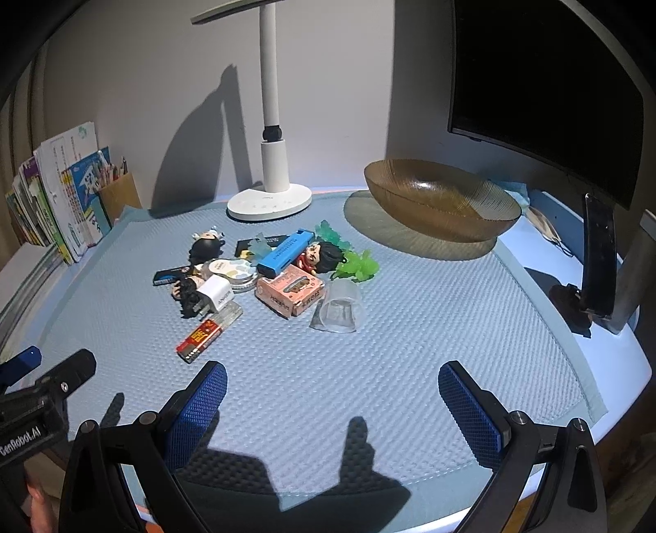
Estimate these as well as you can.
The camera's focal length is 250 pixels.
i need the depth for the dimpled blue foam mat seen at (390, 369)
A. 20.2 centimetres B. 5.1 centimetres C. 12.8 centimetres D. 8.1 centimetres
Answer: A. 20.2 centimetres
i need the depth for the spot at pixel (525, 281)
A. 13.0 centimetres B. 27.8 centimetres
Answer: B. 27.8 centimetres
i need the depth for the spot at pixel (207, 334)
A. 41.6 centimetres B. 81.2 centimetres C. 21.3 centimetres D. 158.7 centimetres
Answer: C. 21.3 centimetres
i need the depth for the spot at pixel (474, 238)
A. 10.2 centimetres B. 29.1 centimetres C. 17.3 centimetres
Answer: B. 29.1 centimetres
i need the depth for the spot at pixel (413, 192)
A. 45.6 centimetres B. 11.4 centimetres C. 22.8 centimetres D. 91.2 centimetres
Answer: A. 45.6 centimetres
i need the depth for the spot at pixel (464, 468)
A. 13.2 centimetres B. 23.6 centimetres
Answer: A. 13.2 centimetres
